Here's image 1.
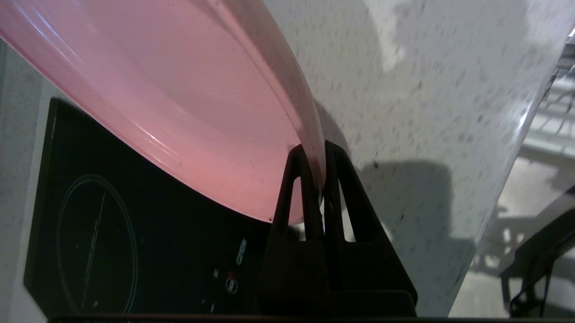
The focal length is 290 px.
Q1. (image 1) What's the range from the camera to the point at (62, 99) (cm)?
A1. 41.6 cm

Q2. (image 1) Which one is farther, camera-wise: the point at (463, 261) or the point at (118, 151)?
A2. the point at (118, 151)

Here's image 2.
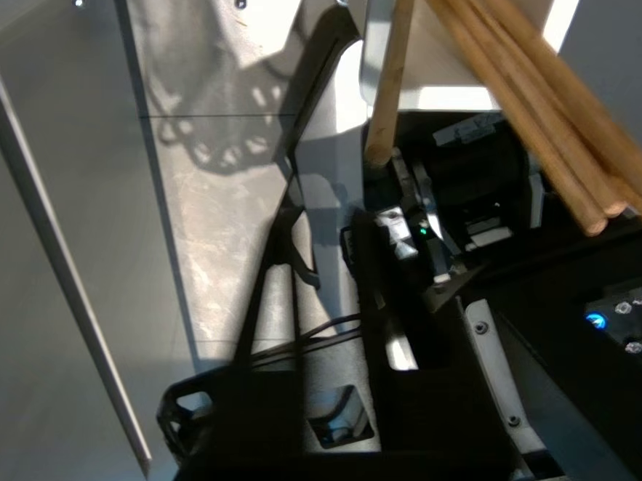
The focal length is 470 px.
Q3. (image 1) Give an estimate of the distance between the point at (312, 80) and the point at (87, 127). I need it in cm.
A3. 33.0 cm

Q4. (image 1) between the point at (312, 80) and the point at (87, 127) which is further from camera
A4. the point at (87, 127)

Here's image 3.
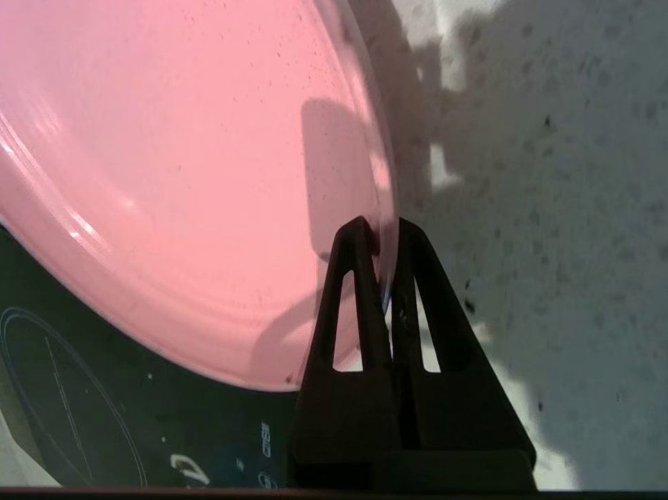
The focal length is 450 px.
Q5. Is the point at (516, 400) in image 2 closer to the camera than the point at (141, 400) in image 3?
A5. no

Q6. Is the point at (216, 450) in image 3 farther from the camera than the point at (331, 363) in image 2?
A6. no

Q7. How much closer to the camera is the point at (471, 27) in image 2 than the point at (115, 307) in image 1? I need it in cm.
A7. 14.6 cm

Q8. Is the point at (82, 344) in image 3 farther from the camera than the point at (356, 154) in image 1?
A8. yes

